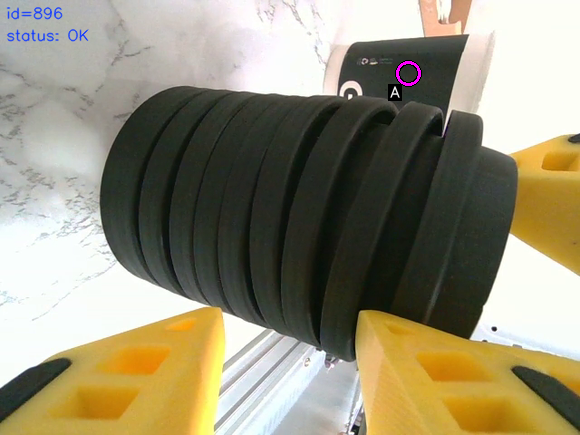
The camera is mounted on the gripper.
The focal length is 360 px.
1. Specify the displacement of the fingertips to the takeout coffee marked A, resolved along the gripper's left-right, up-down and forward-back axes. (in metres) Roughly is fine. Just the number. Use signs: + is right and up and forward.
[+0.08, +0.04, +0.19]
